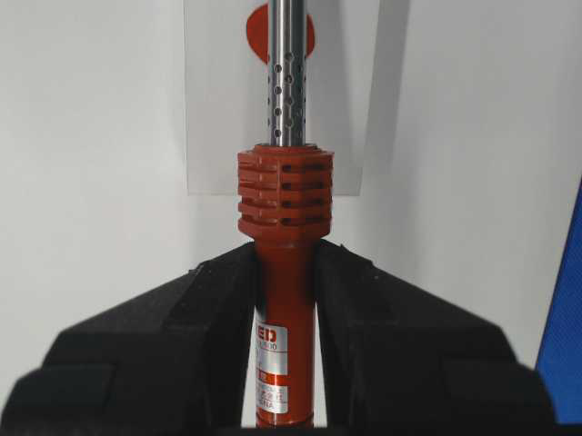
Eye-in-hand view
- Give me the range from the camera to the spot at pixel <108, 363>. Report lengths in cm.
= 7.7
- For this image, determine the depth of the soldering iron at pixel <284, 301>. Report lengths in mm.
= 152
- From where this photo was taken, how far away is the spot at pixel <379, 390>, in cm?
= 7.4
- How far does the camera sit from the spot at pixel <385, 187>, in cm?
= 21.0
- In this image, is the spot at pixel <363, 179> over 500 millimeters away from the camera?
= no
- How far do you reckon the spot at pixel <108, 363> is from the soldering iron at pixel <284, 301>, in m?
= 0.079
